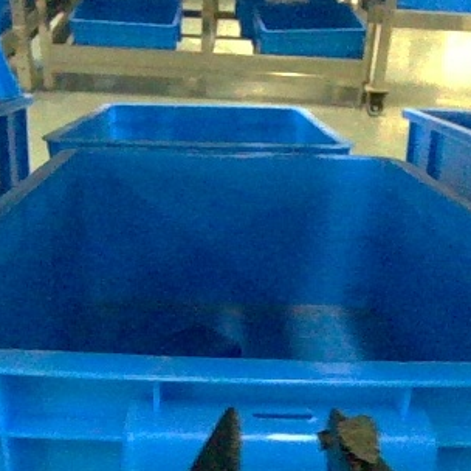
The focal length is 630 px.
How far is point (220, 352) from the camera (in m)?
0.487
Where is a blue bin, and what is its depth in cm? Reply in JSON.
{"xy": [123, 124], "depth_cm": 100.1}
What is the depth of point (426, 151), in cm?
92.1
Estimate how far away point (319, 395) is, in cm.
20.8
